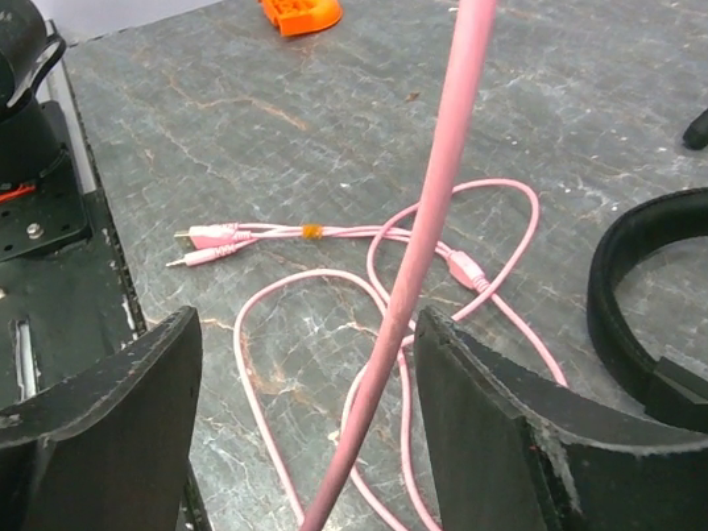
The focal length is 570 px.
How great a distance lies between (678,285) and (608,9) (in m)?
0.35

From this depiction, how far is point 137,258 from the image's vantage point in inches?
14.75

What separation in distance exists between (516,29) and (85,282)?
444 mm

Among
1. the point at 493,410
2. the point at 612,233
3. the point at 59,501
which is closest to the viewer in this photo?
the point at 59,501

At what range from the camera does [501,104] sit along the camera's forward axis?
46.5 cm

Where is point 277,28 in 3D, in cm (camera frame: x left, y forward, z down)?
(7.9, 57.6, -24.5)

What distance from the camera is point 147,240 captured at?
386mm

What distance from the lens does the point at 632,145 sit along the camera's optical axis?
421mm

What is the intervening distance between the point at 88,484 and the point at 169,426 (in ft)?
0.13

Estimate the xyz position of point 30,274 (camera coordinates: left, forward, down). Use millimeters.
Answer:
(216, 365, 6)

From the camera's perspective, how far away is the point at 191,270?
0.36 m

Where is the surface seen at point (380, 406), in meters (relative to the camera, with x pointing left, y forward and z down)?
(-0.013, 0.294, 0.072)

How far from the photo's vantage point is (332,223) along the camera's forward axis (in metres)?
0.39

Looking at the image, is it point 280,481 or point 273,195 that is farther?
point 273,195

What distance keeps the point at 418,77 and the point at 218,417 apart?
345 mm

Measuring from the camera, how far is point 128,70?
550 millimetres

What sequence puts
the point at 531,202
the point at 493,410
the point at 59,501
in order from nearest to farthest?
the point at 59,501
the point at 493,410
the point at 531,202

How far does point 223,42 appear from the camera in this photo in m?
0.57

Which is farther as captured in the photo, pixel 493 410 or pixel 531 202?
pixel 531 202

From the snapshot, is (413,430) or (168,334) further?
(413,430)

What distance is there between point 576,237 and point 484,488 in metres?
0.30

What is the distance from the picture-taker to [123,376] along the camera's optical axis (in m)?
0.09

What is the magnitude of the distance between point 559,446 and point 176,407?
0.08m
